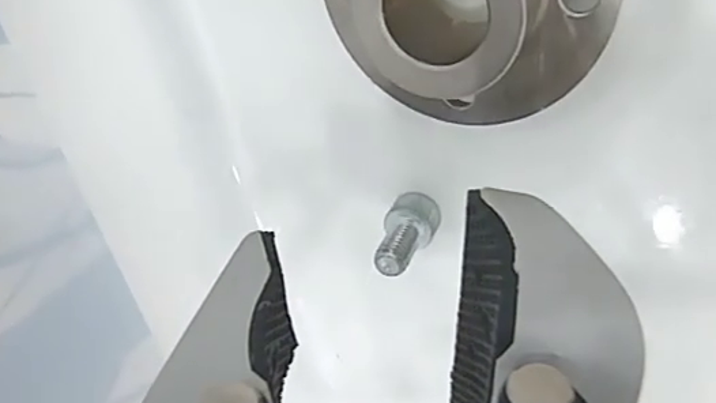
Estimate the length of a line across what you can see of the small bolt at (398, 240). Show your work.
Real span: about 2.2 cm
Edge pixels: (377, 270), (429, 197)
Span in the image = sqrt((429 - 377)^2 + (270 - 197)^2) = 90 px
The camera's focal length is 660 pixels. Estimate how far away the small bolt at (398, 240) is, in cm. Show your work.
Depth = focal length * real span / span in the image = 660 * 2.2 / 90 = 16.1 cm
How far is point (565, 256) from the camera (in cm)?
10.6
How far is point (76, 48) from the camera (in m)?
0.160
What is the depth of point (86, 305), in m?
0.209
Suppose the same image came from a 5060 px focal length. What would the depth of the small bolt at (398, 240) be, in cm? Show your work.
Depth = focal length * real span / span in the image = 5060 * 2.2 / 90 = 123.7 cm
